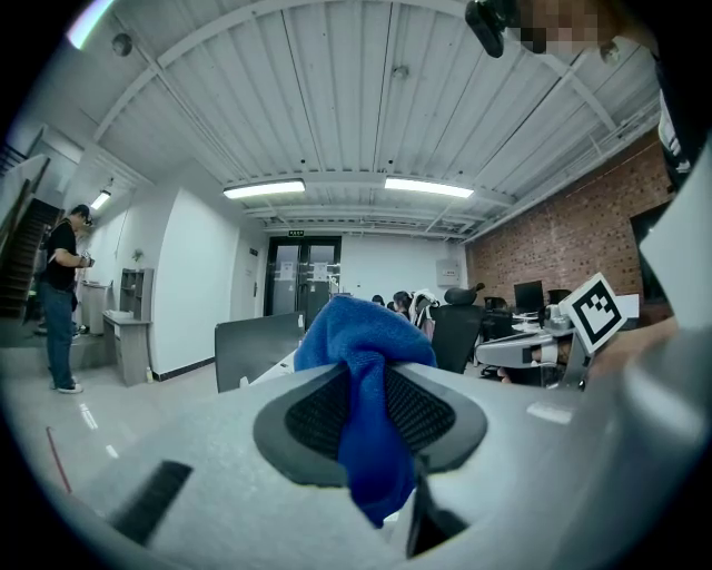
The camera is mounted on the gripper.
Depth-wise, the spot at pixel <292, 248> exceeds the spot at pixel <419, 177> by 5.9 ft.
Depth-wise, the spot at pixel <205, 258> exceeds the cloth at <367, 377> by 6.2 ft.
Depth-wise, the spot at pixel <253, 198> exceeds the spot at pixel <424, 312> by 2.4 ft.
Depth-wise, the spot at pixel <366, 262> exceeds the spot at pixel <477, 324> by 10.3 ft.
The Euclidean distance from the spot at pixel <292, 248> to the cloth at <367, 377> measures 14.6 ft.
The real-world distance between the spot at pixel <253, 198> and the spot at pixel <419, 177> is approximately 9.6 ft.
